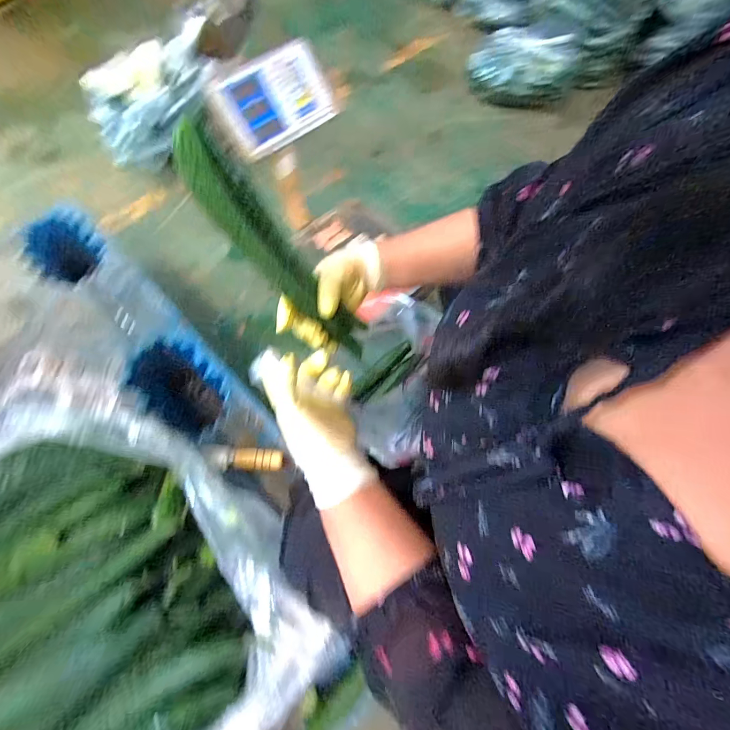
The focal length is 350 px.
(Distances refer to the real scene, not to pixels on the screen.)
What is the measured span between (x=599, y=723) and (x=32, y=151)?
5.540ft

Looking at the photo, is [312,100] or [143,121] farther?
[143,121]

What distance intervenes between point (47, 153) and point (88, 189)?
0.128 m

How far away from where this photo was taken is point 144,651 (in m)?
0.416

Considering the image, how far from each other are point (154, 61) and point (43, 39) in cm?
93.3

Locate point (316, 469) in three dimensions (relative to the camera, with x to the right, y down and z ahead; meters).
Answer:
(-0.047, 0.102, 0.345)

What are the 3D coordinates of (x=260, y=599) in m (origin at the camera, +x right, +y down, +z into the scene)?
(-0.132, 0.297, 0.448)

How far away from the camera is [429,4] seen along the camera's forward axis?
1.494 meters

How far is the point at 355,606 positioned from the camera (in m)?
0.295

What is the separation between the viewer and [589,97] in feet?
4.249

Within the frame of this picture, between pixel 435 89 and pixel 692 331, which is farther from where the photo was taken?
pixel 435 89

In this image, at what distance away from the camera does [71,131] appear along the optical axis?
1.206 metres

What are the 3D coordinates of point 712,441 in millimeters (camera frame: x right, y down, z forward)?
(133, 29, 135)

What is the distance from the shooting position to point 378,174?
1205 mm

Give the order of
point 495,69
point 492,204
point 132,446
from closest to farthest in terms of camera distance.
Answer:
point 492,204 → point 132,446 → point 495,69

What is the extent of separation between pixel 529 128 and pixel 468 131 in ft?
0.770

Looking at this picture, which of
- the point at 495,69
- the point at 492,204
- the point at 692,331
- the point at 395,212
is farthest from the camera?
the point at 495,69

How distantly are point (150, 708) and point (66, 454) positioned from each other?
1.033ft

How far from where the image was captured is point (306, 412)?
0.352 meters

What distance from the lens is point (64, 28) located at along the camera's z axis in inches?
56.35

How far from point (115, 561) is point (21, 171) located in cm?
132.0

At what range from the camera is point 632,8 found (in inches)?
45.97

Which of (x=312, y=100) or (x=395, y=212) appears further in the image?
(x=395, y=212)
